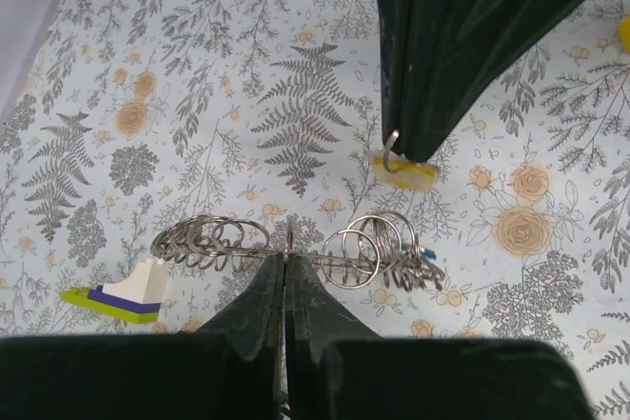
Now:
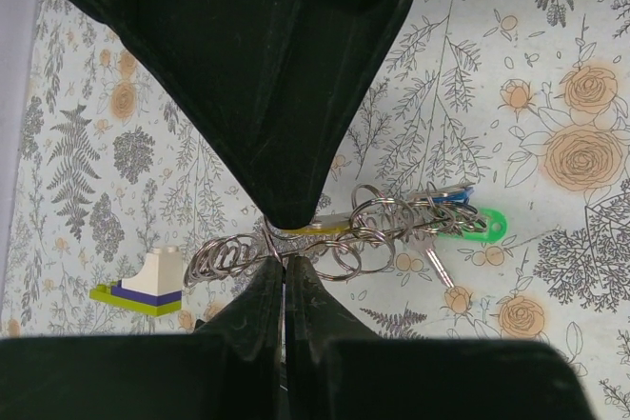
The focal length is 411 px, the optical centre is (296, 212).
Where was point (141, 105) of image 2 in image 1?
[150, 125]
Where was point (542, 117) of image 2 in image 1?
[498, 197]
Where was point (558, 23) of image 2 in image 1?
[513, 133]
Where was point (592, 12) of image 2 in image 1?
[535, 131]
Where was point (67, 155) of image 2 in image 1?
[55, 157]
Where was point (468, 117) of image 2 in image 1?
[444, 188]
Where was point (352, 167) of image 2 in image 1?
[346, 212]
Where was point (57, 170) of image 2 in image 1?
[39, 170]
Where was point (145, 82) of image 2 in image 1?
[159, 106]
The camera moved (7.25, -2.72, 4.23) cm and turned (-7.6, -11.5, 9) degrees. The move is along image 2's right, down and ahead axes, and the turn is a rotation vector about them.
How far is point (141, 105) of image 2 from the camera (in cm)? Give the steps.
Match in image 1: (150, 125)
Lens distortion: small
Without the rotation = (150, 125) rotated by (7.6, 11.5, -9) degrees = (219, 90)
Shift in x = 219 - 141 = 78 px
Pixels from centre = 219 - 296 = -77 px
Depth = (focal length · move right - pixels from centre · move ahead) / shift = (411 · 7.25 - (-77) · 4.23) / 78 = (2979.75 - (-325.71)) / 78 = 3305.46 / 78 = 42.4 cm
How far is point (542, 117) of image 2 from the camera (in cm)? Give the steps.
Match in image 1: (498, 197)
Lens distortion: small
Without the rotation = (498, 197) rotated by (7.6, 11.5, -9) degrees = (608, 92)
Shift in x = 608 - 542 = 66 px
Pixels from centre = 608 - 296 = 312 px
Depth = (focal length · move right - pixels from centre · move ahead) / shift = (411 · 7.25 - 312 · 4.23) / 66 = (2979.75 - 1319.76) / 66 = 1659.99 / 66 = 25.2 cm
